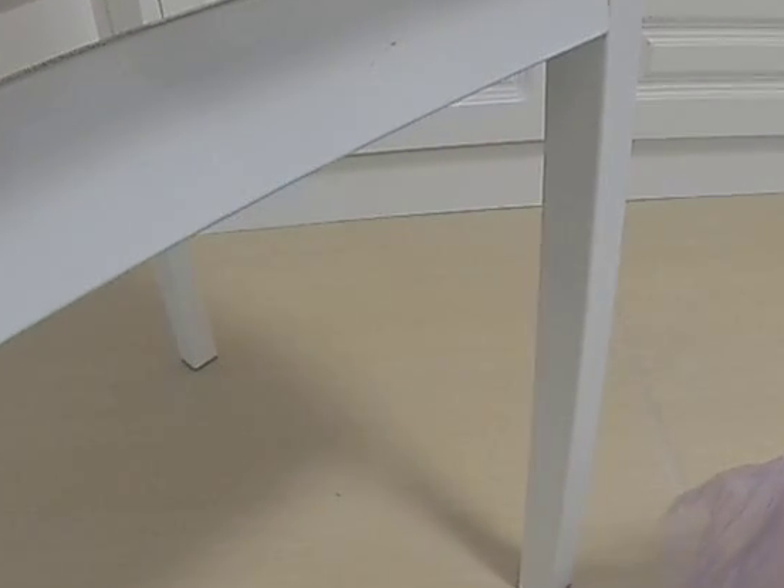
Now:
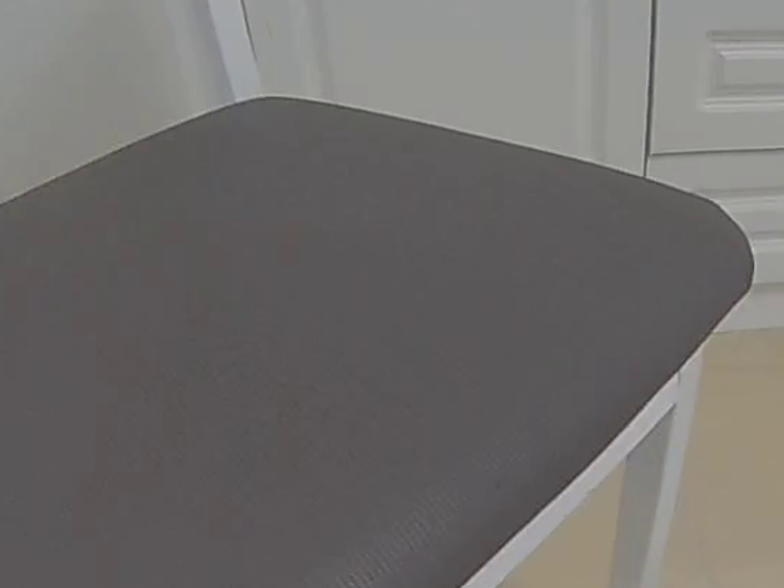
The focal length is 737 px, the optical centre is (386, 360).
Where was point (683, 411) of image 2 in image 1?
[621, 75]
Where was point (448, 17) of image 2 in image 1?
out of view
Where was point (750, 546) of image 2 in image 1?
[716, 411]
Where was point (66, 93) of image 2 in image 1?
out of view
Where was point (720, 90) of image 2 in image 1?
out of view
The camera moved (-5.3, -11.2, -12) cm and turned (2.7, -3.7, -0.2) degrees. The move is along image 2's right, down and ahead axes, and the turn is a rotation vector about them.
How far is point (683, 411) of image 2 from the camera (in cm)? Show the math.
Match in image 1: (621, 75)
Lens distortion: too large to triangulate
Depth ~ 35.5 cm
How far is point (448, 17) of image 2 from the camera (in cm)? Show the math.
Match in image 1: out of view, so can't triangulate
Depth ~ 67.2 cm
